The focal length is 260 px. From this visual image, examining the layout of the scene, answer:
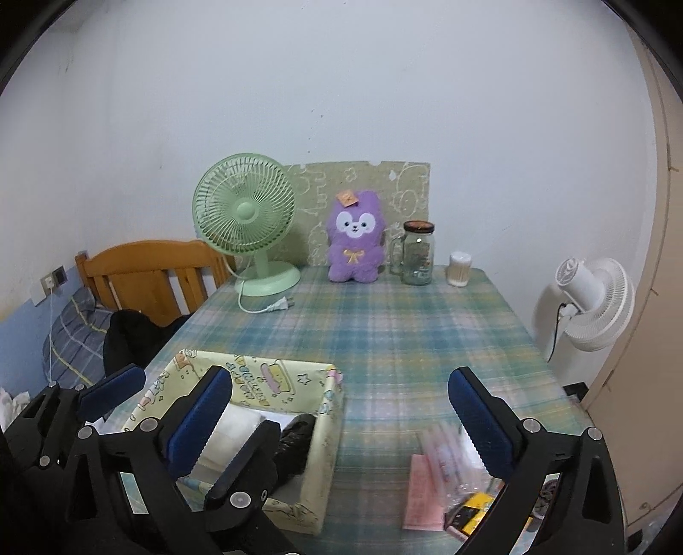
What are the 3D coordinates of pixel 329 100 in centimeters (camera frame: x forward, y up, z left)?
(51.6, 47.6, 2.4)

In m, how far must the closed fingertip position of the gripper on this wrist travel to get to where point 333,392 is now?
0.114

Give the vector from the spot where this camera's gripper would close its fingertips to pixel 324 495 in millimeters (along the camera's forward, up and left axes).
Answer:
(52, -139, 14)

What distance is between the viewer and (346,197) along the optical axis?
0.607 meters

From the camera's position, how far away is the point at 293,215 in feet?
1.749

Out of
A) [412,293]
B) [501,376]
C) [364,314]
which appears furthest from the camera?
[412,293]

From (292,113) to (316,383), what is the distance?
0.618 m

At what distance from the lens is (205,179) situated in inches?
16.55

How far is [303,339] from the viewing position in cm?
45.0

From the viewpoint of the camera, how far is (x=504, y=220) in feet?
1.985

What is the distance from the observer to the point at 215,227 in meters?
0.471

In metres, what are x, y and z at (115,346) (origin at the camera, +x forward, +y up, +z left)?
(0.618, -0.169, 0.731)

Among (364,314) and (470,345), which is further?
(364,314)

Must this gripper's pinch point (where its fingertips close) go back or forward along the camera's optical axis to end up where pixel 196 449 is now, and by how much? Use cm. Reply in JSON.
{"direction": "back", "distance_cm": 5.8}

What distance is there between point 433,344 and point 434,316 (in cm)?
8.6

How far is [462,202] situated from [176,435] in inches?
28.25

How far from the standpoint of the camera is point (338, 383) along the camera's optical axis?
251 millimetres

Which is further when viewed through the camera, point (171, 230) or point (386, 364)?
point (171, 230)

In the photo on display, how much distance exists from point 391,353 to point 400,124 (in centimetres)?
52.7

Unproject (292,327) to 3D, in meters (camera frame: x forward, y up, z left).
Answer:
(0.484, -0.061, 0.087)

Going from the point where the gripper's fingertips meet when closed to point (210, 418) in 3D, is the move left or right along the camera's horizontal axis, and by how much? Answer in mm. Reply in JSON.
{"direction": "left", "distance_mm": 51}

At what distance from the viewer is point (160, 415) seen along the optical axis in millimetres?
216

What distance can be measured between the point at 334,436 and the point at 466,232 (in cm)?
62.1

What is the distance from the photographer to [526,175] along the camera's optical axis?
53.1 centimetres

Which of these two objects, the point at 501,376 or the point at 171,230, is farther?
the point at 171,230

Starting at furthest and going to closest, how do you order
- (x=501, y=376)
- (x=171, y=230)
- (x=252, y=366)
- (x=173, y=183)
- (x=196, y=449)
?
1. (x=171, y=230)
2. (x=173, y=183)
3. (x=501, y=376)
4. (x=252, y=366)
5. (x=196, y=449)

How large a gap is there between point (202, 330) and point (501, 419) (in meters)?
0.531
